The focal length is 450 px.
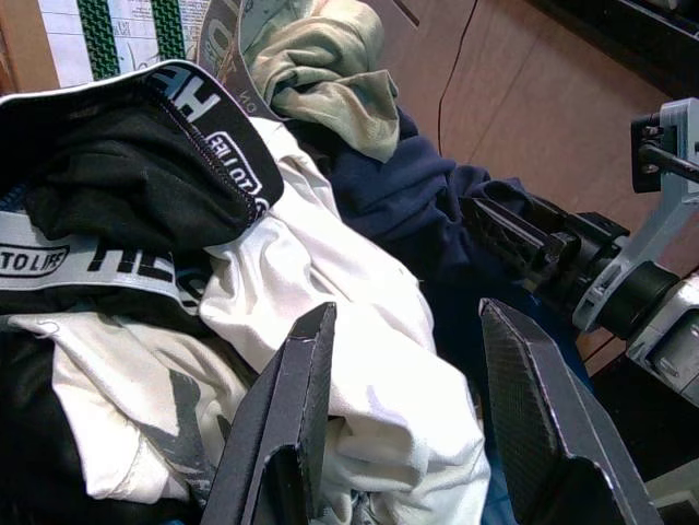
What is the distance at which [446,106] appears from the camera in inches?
36.06

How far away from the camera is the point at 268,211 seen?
0.198 m

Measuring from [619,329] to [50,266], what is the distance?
27.3 centimetres

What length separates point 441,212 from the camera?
27.5 cm

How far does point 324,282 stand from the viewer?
193 mm

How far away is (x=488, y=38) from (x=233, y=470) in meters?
0.924

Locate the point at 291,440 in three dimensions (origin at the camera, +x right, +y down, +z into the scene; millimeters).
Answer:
(-10, 27, 66)

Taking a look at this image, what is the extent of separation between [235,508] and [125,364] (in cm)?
12.1

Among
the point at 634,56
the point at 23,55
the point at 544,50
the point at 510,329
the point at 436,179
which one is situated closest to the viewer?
the point at 510,329

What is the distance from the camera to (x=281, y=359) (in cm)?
8.4

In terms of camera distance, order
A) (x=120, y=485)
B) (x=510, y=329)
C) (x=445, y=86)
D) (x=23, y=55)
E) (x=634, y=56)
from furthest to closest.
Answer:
(x=445, y=86), (x=634, y=56), (x=23, y=55), (x=120, y=485), (x=510, y=329)

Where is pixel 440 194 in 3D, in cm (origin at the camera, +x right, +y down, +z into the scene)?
(5.6, -4.3, 28.7)

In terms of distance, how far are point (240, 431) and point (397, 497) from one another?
0.126m

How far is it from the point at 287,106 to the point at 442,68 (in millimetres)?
791

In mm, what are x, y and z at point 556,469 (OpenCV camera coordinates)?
(30, 31, 65)

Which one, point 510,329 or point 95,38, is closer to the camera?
point 510,329

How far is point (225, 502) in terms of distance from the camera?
60 mm

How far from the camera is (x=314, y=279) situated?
19.5 centimetres

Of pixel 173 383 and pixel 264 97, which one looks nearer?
pixel 173 383

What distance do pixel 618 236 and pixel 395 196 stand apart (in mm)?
126

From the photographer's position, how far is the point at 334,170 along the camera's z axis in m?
0.246

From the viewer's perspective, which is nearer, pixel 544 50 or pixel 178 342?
pixel 178 342

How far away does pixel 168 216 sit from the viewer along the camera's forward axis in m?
0.155
